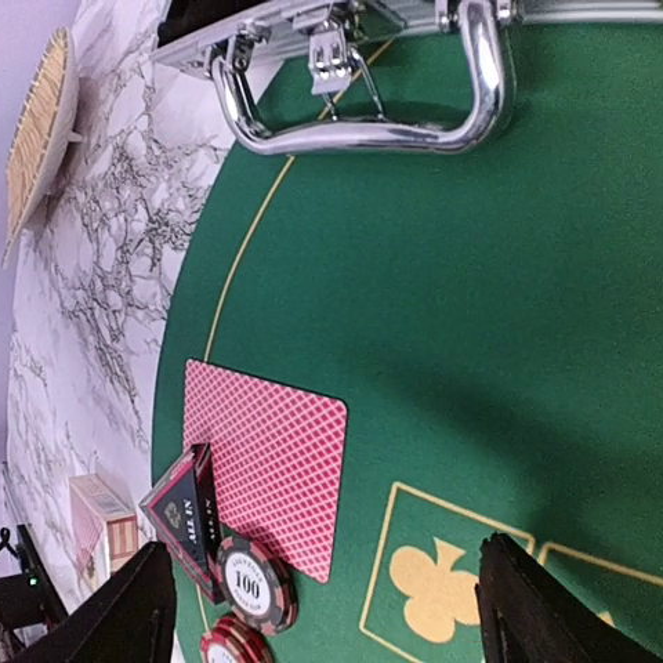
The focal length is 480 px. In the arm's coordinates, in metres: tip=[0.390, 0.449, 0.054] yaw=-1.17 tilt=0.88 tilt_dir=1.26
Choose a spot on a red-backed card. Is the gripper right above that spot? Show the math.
Red-backed card: pixel (276, 435)
Spot straight below the gripper: (418, 524)
Offset right in the image ≈ -0.055 m
Offset up in the image ≈ 0.020 m
Image right, in the arm's axes = (cos(yaw), sin(yaw)) = (cos(-1.17), sin(-1.17)) = (0.390, -0.921)
Image up, in the arm's axes = (-sin(yaw), cos(yaw)) = (0.921, 0.390)
Move = offset right × image right + offset up × image up = -0.055 × (0.390, -0.921) + 0.020 × (0.921, 0.390) = (-0.003, 0.058) m
Goal = tip + move = (0.390, 0.449) + (-0.003, 0.058) = (0.387, 0.507) m
Length of the move = √((-0.003)² + 0.058²) = 0.058 m
Lined up (within 0.02 m)? 0.058 ≥ 0.02, so no
